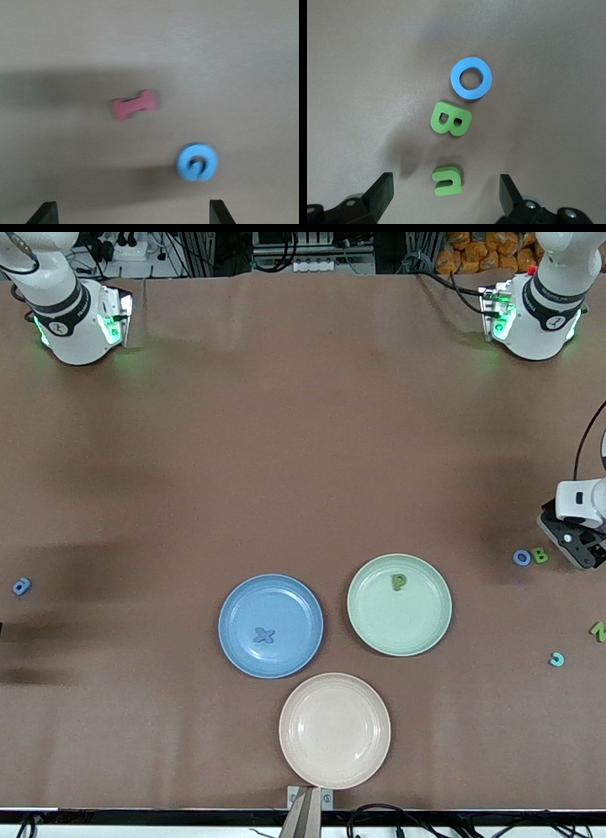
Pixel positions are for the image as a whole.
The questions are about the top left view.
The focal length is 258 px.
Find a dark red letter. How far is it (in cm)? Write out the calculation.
Pixel: (134, 105)
Endpoints: (112, 112), (156, 97)
Span in pixels = sqrt((156 - 112)^2 + (112 - 97)^2) = 46 px
Actual span ≈ 3.6 cm
Distance from the camera = focal length * actual span / span in pixels = 258 * 3.6 / 46 = 20.2 cm
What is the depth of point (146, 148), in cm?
21.2
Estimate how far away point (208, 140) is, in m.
0.21
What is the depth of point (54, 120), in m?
0.20
